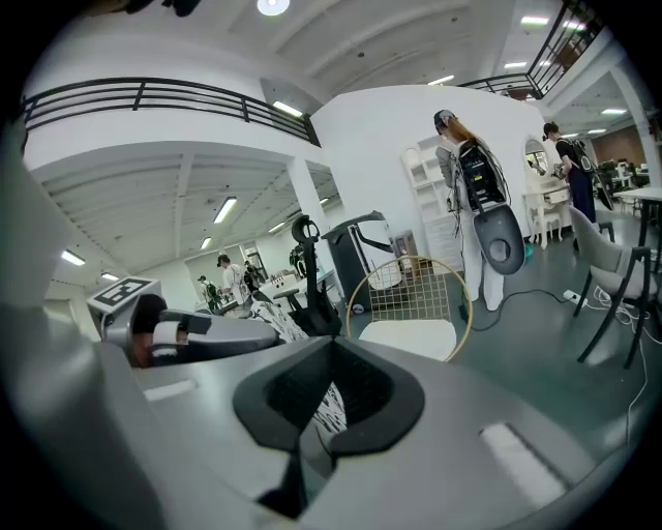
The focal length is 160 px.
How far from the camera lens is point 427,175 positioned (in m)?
1.806

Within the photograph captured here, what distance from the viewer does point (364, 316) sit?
1640mm

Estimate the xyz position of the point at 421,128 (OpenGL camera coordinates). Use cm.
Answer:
(127.6, 194.2, -170.1)

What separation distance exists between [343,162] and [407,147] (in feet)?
3.774

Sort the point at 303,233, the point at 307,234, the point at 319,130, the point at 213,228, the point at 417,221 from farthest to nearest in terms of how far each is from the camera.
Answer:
the point at 213,228 > the point at 319,130 > the point at 417,221 > the point at 307,234 > the point at 303,233

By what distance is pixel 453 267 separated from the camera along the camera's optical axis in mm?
1713

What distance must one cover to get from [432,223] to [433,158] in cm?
95.2

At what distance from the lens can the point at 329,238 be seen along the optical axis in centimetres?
167.0

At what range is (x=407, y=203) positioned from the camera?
2.208 meters

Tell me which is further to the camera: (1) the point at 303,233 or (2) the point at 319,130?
(2) the point at 319,130

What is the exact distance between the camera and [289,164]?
2.156 m

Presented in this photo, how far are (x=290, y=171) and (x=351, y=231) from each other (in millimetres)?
1514

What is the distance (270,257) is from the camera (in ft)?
19.093

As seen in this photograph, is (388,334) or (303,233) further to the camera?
(303,233)

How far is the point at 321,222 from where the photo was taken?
7.256ft

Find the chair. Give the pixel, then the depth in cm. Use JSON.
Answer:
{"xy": [408, 333], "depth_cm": 59.5}

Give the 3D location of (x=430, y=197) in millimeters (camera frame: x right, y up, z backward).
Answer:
(1354, 900, -1904)

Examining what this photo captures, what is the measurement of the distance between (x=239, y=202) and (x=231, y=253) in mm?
3454
